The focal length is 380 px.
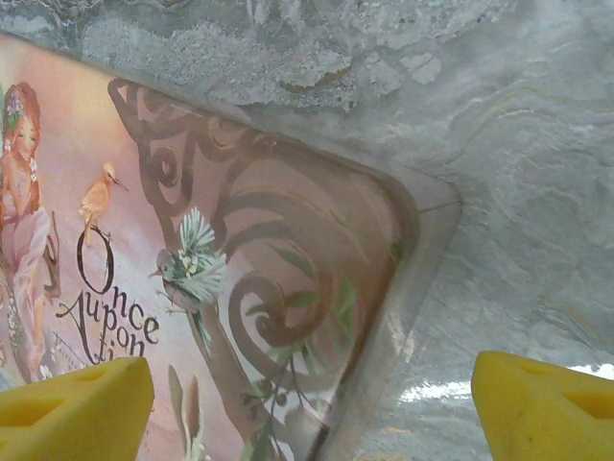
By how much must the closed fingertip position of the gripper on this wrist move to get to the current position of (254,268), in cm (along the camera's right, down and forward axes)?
(-1.5, -2.5, 0.7)

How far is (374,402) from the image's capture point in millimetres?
184

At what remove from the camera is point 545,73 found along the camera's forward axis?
131 mm

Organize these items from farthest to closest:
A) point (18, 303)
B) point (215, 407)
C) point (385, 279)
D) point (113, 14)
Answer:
point (113, 14) → point (18, 303) → point (215, 407) → point (385, 279)

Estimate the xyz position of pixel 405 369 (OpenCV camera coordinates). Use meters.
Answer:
(0.045, 0.064, 0.173)

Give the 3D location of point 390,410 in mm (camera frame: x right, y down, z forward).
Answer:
(40, 86, 179)

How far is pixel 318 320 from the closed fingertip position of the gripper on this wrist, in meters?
0.013

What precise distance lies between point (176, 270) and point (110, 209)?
0.039m

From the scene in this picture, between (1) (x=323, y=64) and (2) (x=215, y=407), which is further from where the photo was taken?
(1) (x=323, y=64)

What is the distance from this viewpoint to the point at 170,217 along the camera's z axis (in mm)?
117

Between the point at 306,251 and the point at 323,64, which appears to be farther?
the point at 323,64

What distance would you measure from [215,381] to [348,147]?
11.5 centimetres

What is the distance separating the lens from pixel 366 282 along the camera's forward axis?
0.279 feet

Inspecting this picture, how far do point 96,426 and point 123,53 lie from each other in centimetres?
25.8

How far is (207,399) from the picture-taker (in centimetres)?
11.8

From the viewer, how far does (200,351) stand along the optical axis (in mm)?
117

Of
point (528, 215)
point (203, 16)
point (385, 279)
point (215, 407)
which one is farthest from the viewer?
point (203, 16)

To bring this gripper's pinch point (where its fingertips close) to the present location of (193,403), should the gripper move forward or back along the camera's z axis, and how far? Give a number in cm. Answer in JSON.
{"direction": "forward", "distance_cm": 2.9}

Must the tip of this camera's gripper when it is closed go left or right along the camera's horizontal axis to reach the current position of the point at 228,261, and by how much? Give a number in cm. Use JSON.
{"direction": "left", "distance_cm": 2.3}

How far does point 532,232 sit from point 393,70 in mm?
86

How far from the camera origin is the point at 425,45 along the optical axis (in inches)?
5.96

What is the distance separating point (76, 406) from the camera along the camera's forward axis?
0.221ft

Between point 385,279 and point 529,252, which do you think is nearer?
point 385,279

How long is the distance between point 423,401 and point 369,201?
0.418 feet

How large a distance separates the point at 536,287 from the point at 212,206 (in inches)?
4.81

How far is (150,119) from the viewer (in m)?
0.117

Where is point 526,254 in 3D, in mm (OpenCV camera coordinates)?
(83, 9, 141)
